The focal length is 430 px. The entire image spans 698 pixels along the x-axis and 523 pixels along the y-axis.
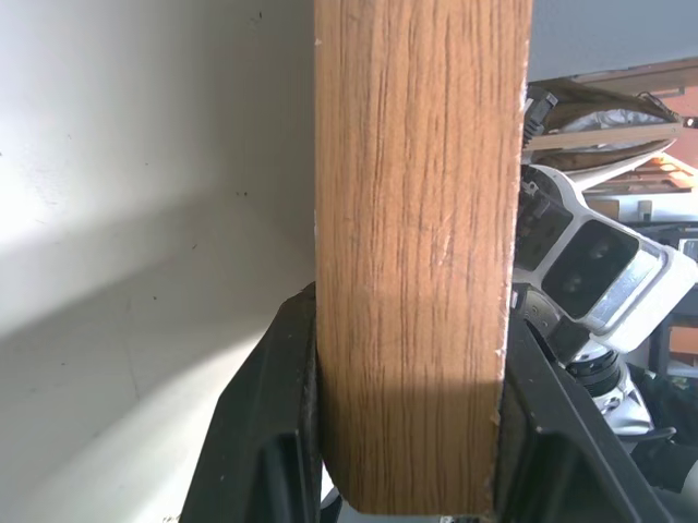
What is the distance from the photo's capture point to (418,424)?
6.5 cm

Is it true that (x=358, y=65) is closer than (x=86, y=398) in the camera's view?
Yes

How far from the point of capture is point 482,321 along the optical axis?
2.46 inches

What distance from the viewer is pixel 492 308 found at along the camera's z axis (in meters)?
0.06

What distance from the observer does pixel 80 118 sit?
8.8 cm

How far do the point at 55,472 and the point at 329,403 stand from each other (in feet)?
0.21

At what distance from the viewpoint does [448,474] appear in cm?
6.7

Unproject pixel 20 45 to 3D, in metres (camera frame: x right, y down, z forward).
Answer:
(-0.060, -0.040, 0.078)

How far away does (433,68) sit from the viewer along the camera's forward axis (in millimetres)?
57

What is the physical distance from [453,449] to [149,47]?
0.345ft

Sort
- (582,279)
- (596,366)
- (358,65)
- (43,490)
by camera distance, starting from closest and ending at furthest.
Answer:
(358,65), (43,490), (582,279), (596,366)

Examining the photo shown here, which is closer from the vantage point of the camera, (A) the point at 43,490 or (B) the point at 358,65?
(B) the point at 358,65

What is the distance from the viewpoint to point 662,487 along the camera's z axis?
29.0cm

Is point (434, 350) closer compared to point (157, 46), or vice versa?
point (434, 350)

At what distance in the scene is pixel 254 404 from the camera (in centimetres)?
6.0

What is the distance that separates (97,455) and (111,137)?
0.233 ft

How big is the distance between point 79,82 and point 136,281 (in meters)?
0.04

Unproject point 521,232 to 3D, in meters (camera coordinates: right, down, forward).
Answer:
(0.082, -0.015, 0.203)

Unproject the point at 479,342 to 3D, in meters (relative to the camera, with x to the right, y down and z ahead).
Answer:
(0.019, 0.011, 0.063)

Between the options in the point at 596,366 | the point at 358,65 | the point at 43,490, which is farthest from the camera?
the point at 596,366

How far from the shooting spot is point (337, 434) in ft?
0.23

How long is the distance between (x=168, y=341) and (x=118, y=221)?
0.03m
